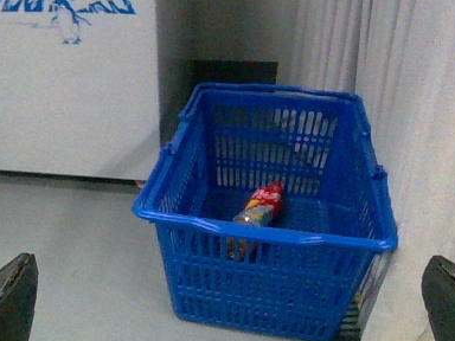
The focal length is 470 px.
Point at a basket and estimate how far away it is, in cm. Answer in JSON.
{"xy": [264, 285], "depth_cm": 66.6}
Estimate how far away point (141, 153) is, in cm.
94.9
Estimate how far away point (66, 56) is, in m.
0.85
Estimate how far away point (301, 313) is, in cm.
67.8
